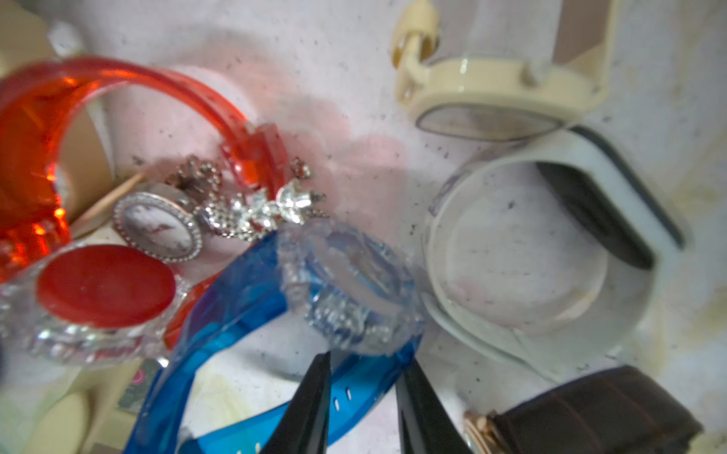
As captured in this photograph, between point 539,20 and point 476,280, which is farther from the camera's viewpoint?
point 476,280

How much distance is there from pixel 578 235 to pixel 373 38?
0.284 ft

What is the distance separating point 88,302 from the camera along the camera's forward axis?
2.51 inches

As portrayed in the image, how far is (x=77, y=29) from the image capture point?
0.244ft

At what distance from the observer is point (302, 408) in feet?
0.221

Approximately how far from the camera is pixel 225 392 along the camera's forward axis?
0.109 metres

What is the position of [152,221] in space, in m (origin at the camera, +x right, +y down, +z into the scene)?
(-0.063, 0.000, 0.078)

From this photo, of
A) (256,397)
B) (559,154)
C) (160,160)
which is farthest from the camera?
(256,397)

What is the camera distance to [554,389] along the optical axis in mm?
81

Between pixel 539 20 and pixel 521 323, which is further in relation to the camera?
pixel 521 323

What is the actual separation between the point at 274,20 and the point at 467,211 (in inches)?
3.06

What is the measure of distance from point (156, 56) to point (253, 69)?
3.0cm

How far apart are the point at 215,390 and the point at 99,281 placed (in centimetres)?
6.6

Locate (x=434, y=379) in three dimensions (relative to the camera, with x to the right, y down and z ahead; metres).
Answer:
(0.030, 0.059, 0.102)

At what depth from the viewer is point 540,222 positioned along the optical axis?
0.272 ft

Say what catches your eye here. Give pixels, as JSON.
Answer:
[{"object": "blue watch", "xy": [236, 299]}]

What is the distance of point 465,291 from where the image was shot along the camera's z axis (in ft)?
0.298

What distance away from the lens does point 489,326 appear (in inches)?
3.33
